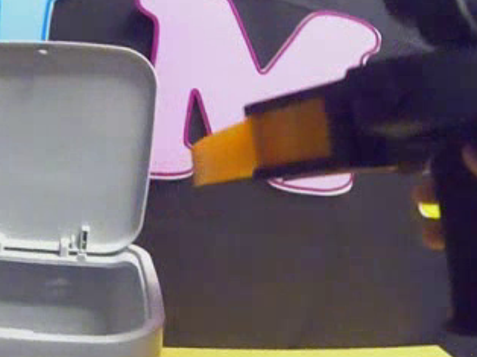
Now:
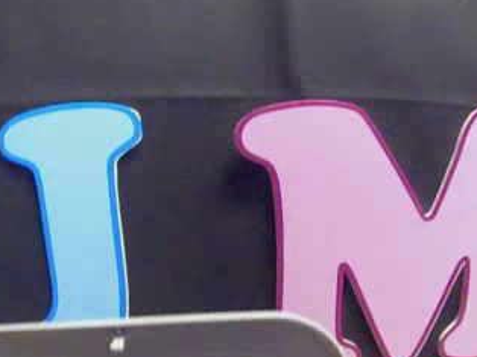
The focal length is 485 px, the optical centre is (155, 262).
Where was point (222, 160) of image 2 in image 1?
[125, 11]
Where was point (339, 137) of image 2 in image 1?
[207, 10]
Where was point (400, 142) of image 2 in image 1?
[252, 21]
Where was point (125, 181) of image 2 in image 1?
[56, 15]
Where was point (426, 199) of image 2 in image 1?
[263, 61]
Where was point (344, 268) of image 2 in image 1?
[195, 92]
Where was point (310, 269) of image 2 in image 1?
[171, 89]
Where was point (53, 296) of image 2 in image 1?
out of view
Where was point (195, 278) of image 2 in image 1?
hidden
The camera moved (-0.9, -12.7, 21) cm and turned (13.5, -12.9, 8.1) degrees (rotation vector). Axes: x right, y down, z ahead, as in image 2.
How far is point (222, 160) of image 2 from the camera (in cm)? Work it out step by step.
Match in image 1: (125, 11)
Lens distortion: too large to triangulate
Depth ≈ 41.5 cm
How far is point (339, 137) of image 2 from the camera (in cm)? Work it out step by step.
Match in image 1: (207, 10)
Lens distortion: too large to triangulate
Depth ≈ 40.5 cm
